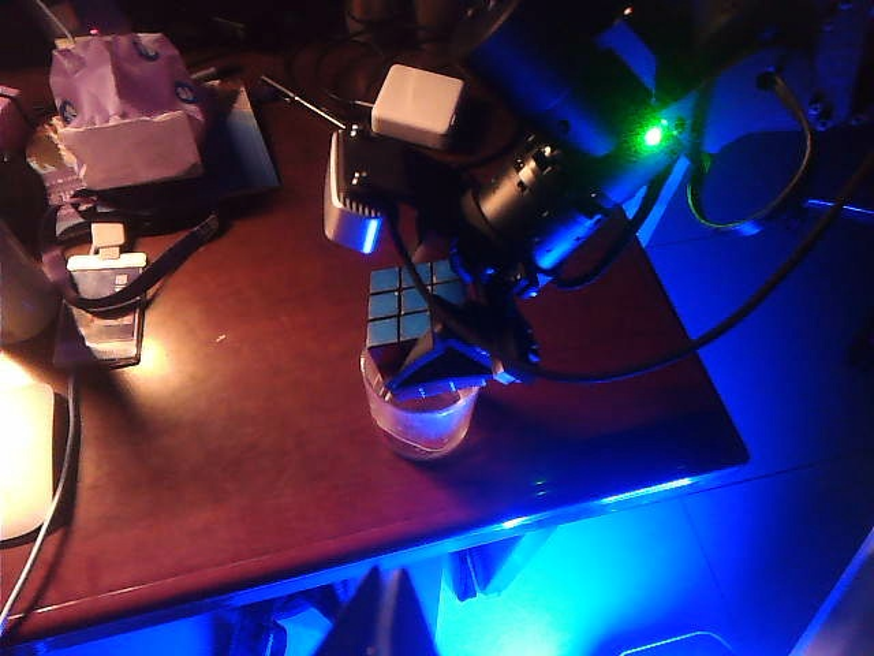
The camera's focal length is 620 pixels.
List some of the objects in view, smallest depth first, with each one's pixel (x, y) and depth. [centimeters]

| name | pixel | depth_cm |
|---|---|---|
| clear plastic cup | [433, 427] | 40.1 |
| white lamp | [26, 410] | 44.7 |
| white power adapter | [414, 105] | 60.5 |

